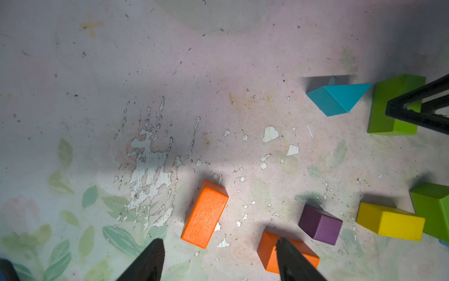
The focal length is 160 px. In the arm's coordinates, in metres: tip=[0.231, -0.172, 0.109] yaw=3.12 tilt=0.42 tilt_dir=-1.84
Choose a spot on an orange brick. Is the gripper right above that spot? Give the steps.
Orange brick: at (205, 214)
Going straight down, the gripper lands at: (213, 194)
Offset right in the picture ≈ -0.009 m
Offset up in the picture ≈ -0.019 m
Picture right, in the arm's axes = (cos(yaw), sin(yaw)) = (cos(3.12), sin(3.12)) = (-1.000, 0.022)
Picture up, in the arm's axes = (-sin(yaw), cos(yaw)) = (-0.022, -1.000)
Move = offset right × picture right + offset up × picture up = -0.009 × (-1.000, 0.022) + (-0.019) × (-0.022, -1.000) = (0.009, 0.019) m
Goal = tip + move = (0.231, -0.172) + (0.009, 0.019) = (0.240, -0.153) m
Distance to move = √(0.009² + 0.019²) = 0.021 m
Lined up (within 0.02 m)? 0.021 ≥ 0.02, so no
